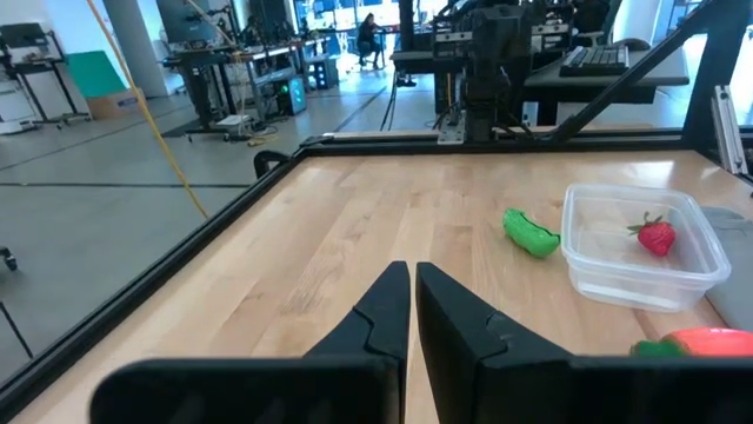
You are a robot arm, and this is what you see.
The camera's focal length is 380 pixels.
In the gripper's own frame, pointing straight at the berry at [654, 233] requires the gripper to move down.
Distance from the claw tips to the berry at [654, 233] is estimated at 16 inches.
